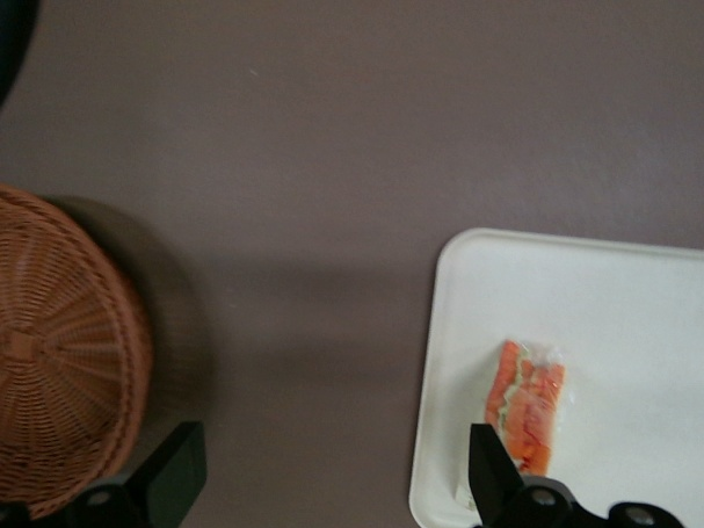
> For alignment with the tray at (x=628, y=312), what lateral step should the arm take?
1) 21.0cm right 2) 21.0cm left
1) 21.0cm right
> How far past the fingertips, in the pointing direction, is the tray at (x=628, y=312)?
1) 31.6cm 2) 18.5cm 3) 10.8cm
2) 18.5cm
